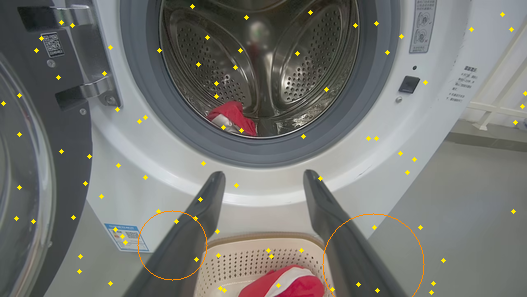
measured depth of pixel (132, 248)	46 centimetres
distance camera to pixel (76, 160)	21 centimetres
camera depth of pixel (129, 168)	31 centimetres
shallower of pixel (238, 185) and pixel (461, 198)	pixel (238, 185)
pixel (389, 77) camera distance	26 centimetres
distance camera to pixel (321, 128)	32 centimetres
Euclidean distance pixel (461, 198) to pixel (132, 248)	110 centimetres
